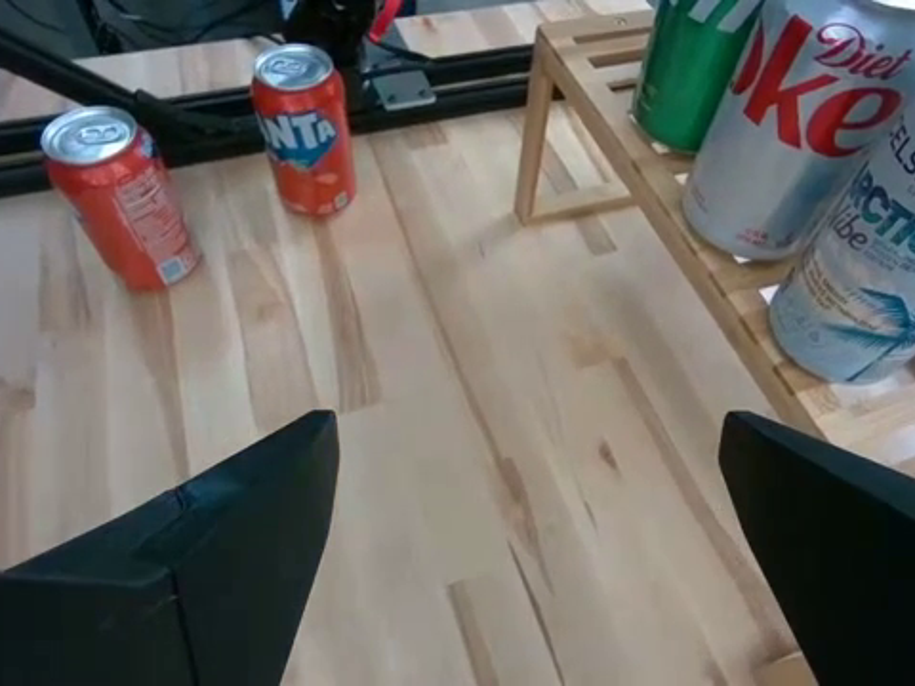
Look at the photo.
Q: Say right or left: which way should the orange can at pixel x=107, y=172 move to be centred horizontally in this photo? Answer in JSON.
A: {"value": "right"}
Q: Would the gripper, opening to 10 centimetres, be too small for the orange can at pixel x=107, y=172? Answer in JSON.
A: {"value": false}
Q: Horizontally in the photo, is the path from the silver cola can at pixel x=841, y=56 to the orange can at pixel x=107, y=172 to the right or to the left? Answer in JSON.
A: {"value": "left"}
